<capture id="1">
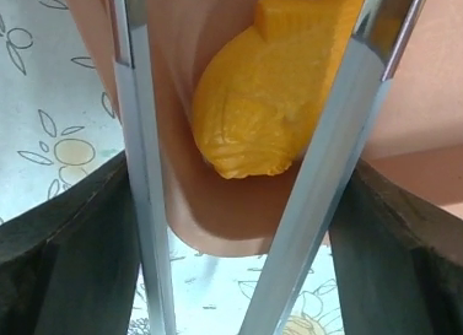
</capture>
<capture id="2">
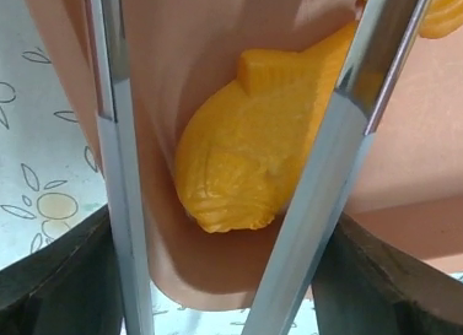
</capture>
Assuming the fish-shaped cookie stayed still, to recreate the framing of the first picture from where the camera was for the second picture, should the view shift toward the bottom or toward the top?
toward the bottom
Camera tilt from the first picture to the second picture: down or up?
up
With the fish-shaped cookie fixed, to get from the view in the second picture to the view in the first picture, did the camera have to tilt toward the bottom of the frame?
yes
